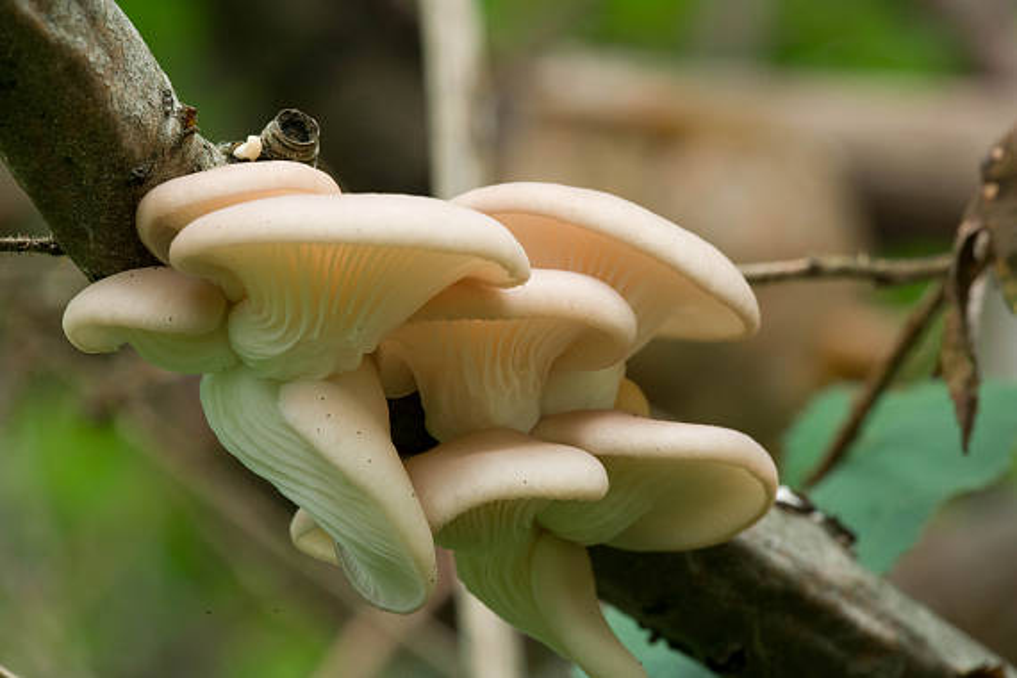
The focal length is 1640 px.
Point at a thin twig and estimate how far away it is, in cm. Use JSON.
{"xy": [848, 268], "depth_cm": 39.2}
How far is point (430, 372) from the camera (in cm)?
29.0
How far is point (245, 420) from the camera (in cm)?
27.8
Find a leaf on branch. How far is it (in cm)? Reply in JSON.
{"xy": [962, 322], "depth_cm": 36.0}
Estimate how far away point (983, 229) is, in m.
0.364
